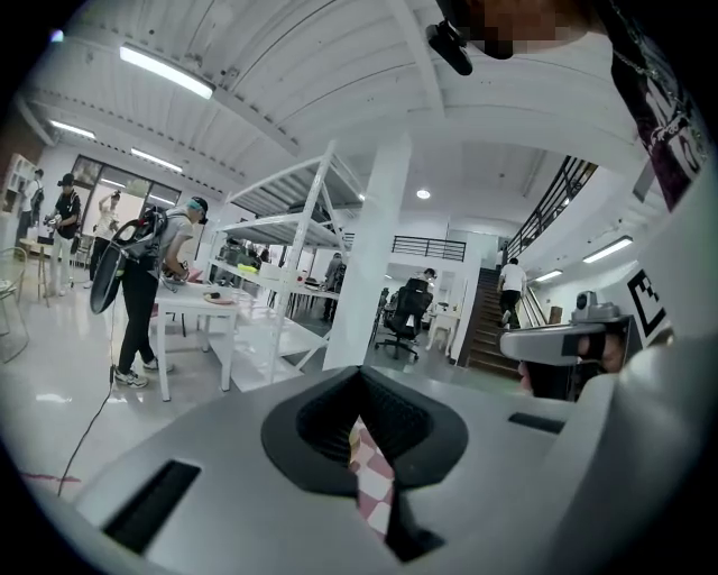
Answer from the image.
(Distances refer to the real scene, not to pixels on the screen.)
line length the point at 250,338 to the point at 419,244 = 6.56 meters
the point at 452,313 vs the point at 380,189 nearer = the point at 380,189
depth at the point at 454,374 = 2.00 meters
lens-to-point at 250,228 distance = 1.39 meters
